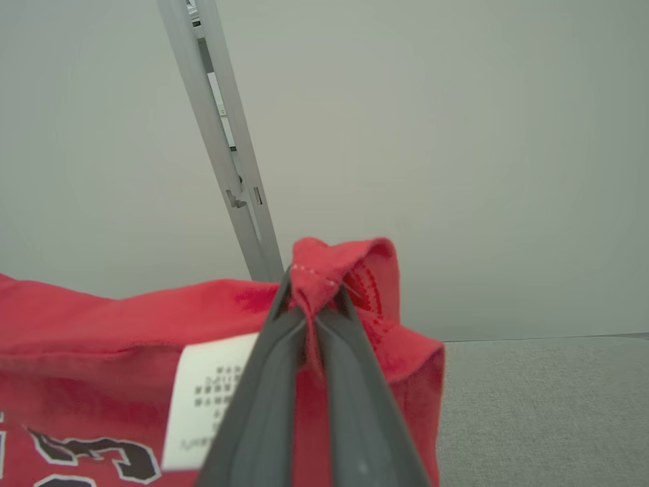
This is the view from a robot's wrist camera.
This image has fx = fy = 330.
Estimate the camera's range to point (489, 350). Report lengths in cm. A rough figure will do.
43 centimetres
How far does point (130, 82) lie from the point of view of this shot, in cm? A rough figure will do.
52 centimetres
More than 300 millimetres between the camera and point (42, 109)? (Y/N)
Y
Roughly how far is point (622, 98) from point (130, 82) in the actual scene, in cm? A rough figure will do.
76 centimetres
